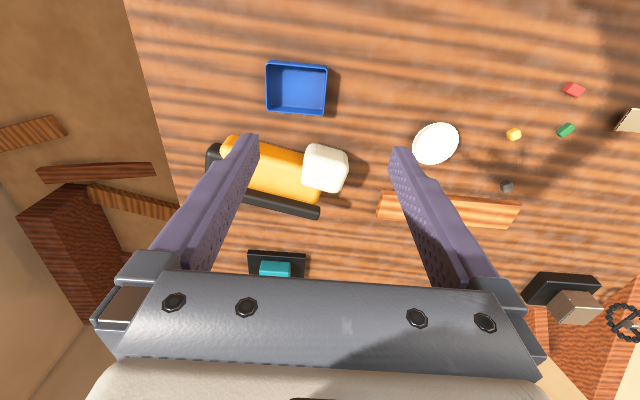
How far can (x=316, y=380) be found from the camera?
0.05 metres

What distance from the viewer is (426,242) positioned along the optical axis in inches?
4.11

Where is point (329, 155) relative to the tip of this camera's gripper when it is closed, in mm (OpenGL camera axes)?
(19, 76, -464)

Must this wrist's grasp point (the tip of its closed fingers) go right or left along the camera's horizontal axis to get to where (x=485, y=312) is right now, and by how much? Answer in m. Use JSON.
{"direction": "right", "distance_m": 0.034}

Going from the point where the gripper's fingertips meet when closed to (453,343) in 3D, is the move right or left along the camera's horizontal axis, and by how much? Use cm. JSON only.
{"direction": "right", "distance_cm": 2.4}

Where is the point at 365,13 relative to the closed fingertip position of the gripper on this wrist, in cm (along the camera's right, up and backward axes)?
(8.6, 33.7, -35.7)

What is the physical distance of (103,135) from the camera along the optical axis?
1513 mm

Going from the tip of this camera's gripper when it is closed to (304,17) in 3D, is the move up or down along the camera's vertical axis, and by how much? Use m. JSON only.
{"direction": "up", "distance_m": 0.333}

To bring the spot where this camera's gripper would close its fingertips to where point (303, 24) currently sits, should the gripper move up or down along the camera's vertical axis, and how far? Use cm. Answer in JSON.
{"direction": "up", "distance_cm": 32.4}

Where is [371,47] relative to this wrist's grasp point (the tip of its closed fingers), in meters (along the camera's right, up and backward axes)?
(0.105, 0.290, -0.391)

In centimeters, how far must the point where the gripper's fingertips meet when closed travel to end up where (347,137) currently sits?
52.7

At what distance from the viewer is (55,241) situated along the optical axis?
58.77 inches

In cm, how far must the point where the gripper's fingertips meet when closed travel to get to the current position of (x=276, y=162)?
47.3

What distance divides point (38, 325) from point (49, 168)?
1364mm

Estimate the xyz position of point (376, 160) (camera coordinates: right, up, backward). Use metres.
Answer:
(0.151, 0.105, -0.708)

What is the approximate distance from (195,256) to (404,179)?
3.99 inches

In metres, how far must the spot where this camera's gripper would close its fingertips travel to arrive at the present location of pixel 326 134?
0.52

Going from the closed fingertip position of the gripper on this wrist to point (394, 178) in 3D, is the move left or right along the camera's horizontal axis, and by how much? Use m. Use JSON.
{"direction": "right", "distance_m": 0.040}

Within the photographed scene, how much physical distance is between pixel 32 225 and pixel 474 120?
2.10 meters

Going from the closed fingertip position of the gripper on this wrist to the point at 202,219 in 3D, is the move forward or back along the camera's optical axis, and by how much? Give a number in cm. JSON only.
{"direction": "back", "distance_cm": 7.2}
